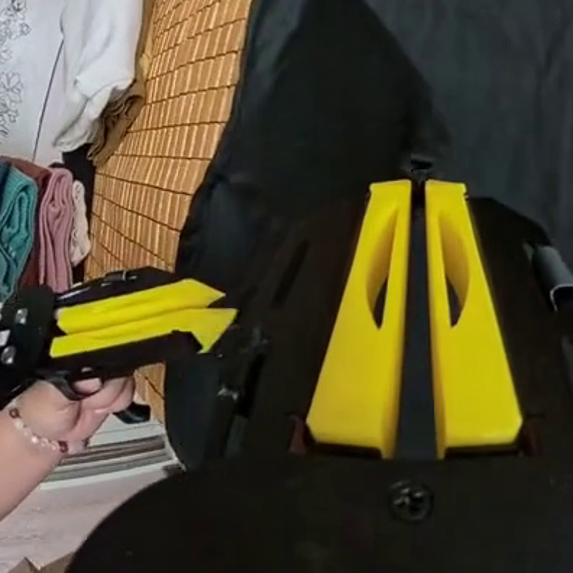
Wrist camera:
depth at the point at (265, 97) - 34.7cm
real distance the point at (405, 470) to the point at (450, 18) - 25.8cm
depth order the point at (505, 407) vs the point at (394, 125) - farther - the point at (394, 125)
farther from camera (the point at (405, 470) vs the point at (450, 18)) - the point at (450, 18)
